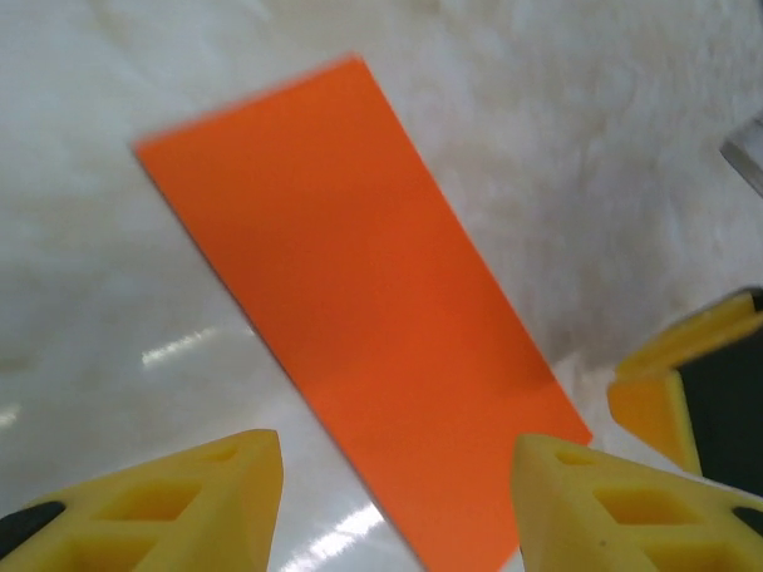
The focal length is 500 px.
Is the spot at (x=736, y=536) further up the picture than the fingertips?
no

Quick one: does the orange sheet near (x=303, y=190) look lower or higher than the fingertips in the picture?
higher

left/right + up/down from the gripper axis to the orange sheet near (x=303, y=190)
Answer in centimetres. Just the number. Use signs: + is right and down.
-3.3, -2.3

